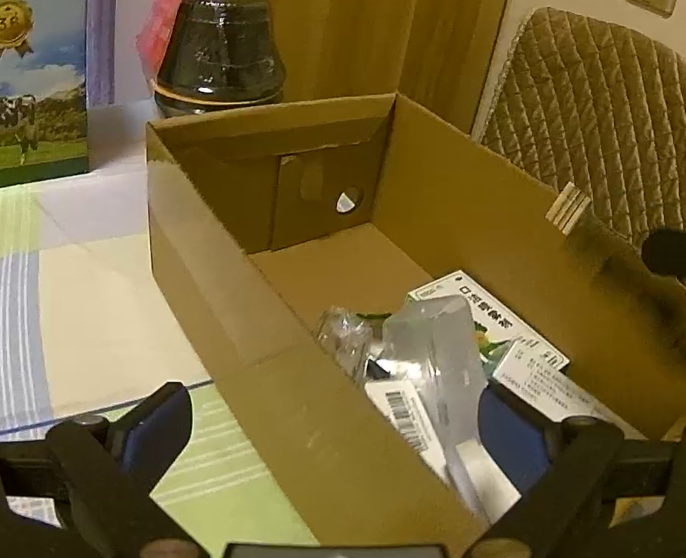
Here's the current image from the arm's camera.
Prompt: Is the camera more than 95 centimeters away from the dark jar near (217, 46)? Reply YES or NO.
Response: NO

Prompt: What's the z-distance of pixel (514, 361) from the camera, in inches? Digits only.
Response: 12.1

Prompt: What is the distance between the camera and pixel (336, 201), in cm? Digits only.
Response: 47.8

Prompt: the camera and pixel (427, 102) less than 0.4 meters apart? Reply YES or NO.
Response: NO

